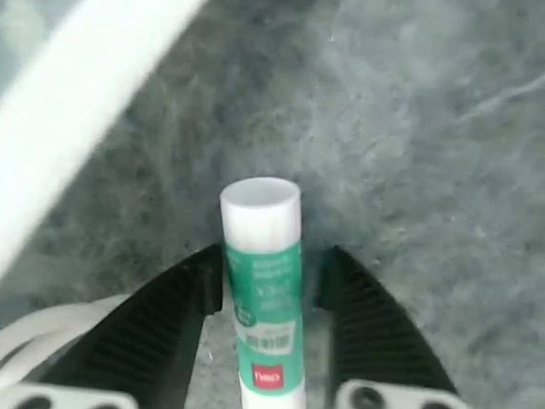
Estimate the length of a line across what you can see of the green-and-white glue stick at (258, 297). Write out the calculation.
Actual size ≈ 2.0 cm
Endpoints: (233, 298), (301, 297)
Apparent size = √((301 − 233)² + (298 − 297)²) = 68 px
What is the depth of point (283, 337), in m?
0.123
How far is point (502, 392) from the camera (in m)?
0.153
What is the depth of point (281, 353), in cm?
12.5
